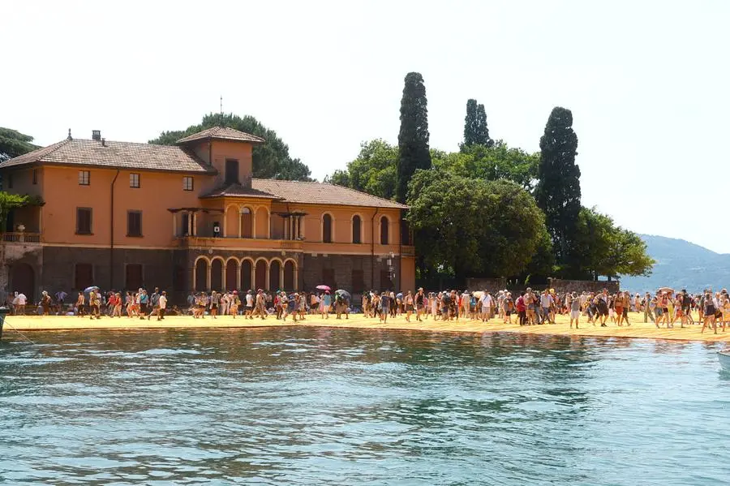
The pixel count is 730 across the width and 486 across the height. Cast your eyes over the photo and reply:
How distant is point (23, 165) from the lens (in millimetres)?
65188

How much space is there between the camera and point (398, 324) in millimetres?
53062

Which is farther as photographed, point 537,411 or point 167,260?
point 167,260

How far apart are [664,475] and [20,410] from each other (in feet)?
42.1

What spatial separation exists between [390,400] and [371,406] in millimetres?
1063

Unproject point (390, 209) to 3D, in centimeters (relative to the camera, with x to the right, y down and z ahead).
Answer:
(173, -226, 7531)

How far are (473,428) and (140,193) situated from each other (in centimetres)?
4937

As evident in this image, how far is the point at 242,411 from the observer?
22812 millimetres

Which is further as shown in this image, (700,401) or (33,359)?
(33,359)

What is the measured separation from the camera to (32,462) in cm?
1742

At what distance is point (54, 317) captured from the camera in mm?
56188

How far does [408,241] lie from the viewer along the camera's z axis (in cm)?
7656

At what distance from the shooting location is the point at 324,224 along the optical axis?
73.4m

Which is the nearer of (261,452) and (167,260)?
(261,452)

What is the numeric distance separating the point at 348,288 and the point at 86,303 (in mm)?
17642

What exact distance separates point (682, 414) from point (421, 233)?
5335 centimetres

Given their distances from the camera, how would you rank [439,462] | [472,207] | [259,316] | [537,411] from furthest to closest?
[472,207]
[259,316]
[537,411]
[439,462]

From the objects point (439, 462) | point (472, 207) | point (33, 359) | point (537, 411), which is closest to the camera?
point (439, 462)

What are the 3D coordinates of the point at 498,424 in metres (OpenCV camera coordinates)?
(2.57, 3.50, 21.41)

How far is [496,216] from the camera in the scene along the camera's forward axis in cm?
7338

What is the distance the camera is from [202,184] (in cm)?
6962

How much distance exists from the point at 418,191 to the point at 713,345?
3784 cm

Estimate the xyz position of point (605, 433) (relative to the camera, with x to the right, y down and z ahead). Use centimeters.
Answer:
(445, 353, 2056)
